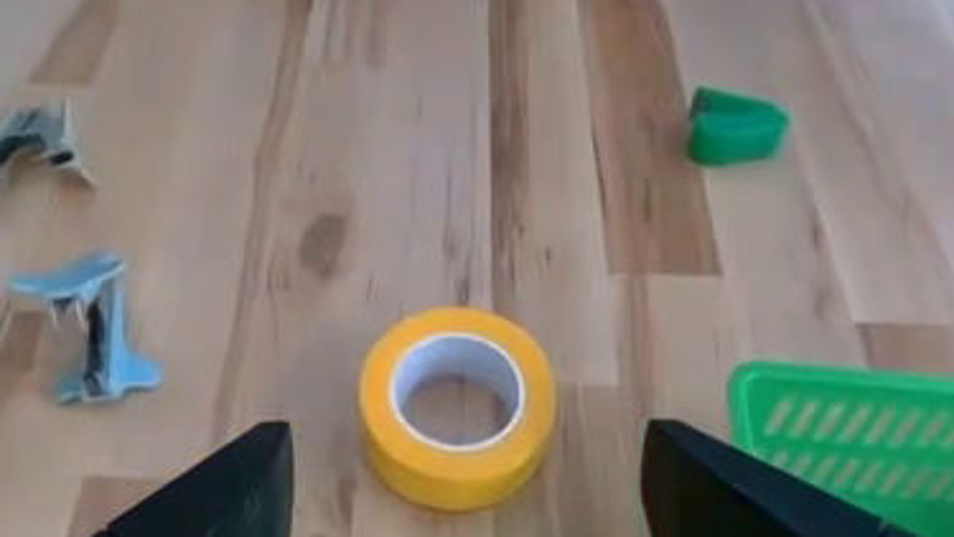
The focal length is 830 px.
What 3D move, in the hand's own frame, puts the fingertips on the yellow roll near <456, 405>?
0.7 cm right; 7.5 cm down; 15.8 cm forward
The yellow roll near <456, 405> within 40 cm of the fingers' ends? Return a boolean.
true
